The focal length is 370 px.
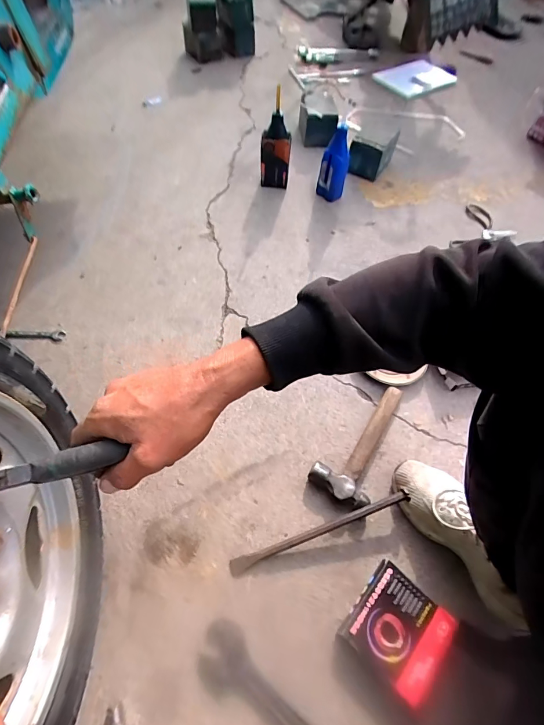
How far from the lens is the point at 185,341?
79.1 centimetres

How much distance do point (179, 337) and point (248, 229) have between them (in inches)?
14.50

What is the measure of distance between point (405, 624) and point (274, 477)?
0.281 meters

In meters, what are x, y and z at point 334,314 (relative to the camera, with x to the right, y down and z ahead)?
(0.047, -0.036, 0.281)

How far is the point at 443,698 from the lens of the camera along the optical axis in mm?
489

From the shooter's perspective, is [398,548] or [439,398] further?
[439,398]

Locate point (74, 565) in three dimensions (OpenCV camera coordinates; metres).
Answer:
(-0.225, 0.231, 0.425)

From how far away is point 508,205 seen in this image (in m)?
1.096

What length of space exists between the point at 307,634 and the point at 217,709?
0.147 m

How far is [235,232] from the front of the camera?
0.939 m

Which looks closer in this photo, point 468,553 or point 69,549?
point 69,549

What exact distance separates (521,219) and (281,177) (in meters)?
0.735

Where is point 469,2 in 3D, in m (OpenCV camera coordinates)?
(0.761, -1.387, 1.439)

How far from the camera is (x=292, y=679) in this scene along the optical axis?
0.513 metres

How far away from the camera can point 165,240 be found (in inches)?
37.45

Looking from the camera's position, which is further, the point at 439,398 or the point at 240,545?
the point at 439,398

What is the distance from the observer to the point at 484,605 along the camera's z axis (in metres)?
0.542

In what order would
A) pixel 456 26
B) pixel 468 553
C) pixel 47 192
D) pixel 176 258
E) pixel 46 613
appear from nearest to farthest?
pixel 46 613 → pixel 468 553 → pixel 176 258 → pixel 47 192 → pixel 456 26

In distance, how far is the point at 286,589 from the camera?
1.861 feet

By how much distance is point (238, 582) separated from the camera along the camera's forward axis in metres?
0.566

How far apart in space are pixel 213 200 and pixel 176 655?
3.218ft

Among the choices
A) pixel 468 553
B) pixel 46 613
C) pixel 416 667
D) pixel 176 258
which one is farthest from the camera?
pixel 176 258

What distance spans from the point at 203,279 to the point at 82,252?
314 millimetres
